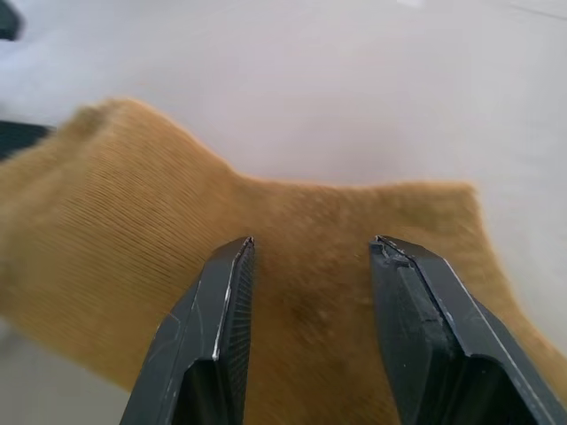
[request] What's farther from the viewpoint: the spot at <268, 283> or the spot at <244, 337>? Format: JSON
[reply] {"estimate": "spot at <268, 283>"}
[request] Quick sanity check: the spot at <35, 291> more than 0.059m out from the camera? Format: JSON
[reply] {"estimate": true}
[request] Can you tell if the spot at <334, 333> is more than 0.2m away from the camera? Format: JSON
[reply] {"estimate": false}
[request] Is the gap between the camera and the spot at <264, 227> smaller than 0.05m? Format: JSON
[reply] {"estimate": false}
